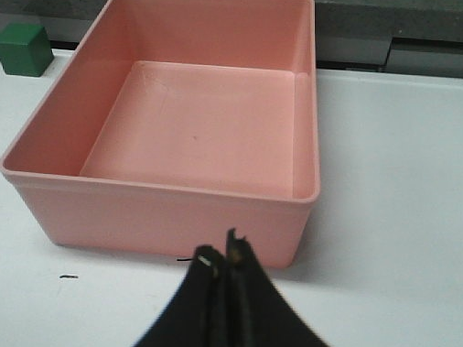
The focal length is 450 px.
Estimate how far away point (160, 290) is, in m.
0.37
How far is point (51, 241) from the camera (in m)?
0.41
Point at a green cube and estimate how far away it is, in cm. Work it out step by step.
Location: (22, 46)
Edge pixels: (14, 23), (32, 75)
Size in the image = √((32 − 14)² + (75 − 23)²) = 55 px
Physical size ≈ 7.0 cm
Depth = focal length × physical size ÷ size in the image = 450 × 7.0 ÷ 55 = 57.3 cm
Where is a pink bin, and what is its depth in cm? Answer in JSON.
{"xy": [170, 137], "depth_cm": 50.3}
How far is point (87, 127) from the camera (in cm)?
47.6
